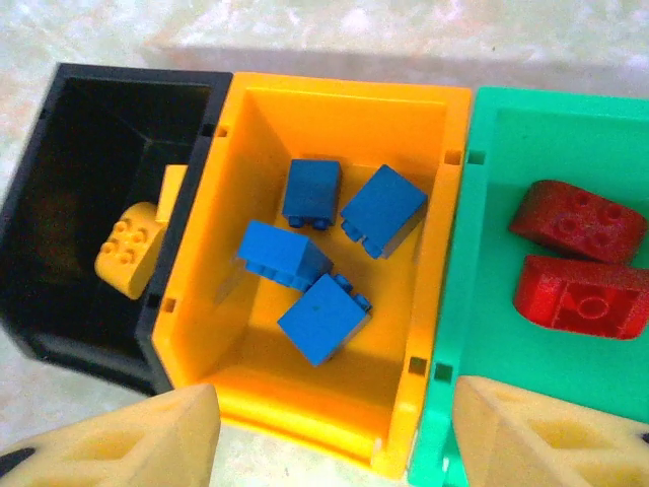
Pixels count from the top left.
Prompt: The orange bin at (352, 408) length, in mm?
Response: 180 mm

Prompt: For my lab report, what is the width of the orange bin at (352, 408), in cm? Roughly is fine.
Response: 12 cm

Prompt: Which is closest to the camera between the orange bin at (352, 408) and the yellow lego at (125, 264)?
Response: the orange bin

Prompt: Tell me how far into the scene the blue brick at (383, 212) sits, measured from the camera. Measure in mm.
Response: 216 mm

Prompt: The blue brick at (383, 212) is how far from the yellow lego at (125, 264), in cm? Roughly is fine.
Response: 17 cm

